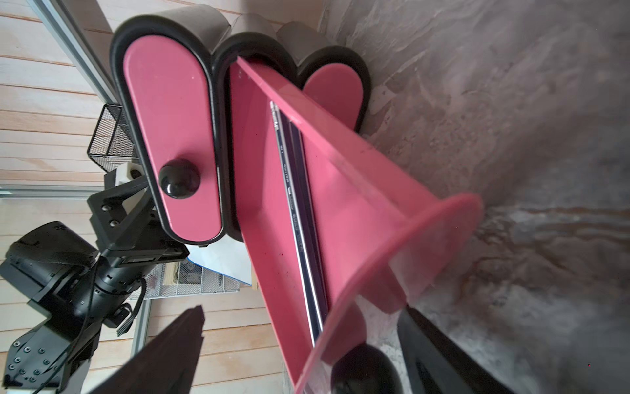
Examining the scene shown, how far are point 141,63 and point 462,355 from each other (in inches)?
8.15

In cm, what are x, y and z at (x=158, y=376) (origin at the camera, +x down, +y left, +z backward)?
(5.2, 4.4, -6.7)

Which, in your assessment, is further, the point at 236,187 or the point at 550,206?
the point at 236,187

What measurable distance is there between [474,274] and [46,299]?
40.3 centimetres

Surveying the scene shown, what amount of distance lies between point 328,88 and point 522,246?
0.138 m

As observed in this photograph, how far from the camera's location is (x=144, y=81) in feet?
0.479

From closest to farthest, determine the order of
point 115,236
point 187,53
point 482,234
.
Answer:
point 482,234, point 187,53, point 115,236

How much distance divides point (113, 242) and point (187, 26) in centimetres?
19.5

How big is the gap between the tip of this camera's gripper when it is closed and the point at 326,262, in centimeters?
5.1

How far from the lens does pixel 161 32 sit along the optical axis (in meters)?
0.133

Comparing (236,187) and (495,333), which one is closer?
(495,333)

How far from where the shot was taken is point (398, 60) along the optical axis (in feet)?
0.483

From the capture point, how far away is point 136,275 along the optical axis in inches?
10.52

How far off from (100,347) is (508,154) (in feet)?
3.161

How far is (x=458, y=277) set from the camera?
104 millimetres

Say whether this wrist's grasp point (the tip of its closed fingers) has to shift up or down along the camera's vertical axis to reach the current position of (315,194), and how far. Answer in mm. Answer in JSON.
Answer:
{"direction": "up", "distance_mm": 51}

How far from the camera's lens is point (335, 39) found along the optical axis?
0.256 metres

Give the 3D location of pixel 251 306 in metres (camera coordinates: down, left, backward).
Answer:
(0.365, 0.178, -0.768)

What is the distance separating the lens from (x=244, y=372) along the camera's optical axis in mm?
704

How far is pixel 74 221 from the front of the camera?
0.723 meters

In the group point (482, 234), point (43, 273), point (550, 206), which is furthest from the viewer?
point (43, 273)

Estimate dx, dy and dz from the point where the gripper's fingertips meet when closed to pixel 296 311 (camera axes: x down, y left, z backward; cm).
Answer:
(4.6, 0.6, -10.1)

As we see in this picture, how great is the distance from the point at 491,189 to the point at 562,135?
2.6cm

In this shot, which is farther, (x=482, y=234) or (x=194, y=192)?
(x=194, y=192)

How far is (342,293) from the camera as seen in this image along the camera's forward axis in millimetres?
63

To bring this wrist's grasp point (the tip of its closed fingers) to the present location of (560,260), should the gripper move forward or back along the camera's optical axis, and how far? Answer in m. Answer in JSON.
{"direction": "back", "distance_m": 0.025}

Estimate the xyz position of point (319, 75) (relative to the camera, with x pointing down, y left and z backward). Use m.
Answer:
(-0.079, -0.012, -0.157)
